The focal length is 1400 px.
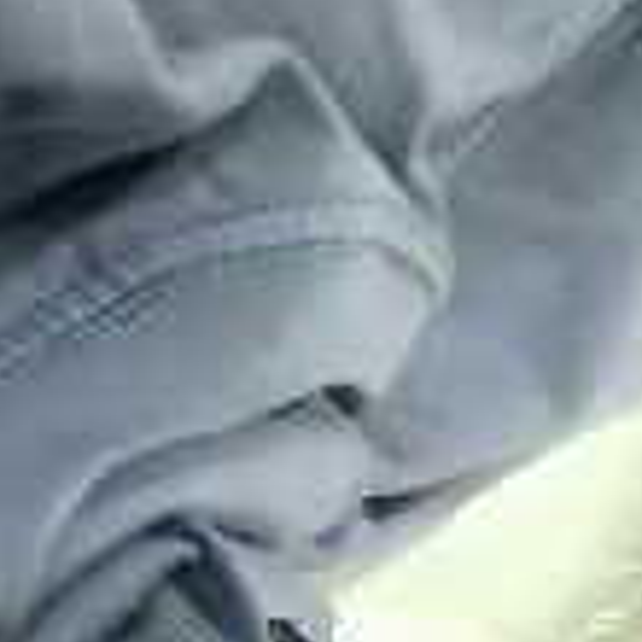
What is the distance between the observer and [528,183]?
286 mm

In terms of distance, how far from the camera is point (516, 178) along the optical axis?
0.285m

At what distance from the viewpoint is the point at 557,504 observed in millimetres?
370

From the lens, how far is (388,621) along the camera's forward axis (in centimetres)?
31.4

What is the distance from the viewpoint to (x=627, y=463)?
399 millimetres

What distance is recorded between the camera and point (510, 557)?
13.94 inches

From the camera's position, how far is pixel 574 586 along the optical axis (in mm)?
386
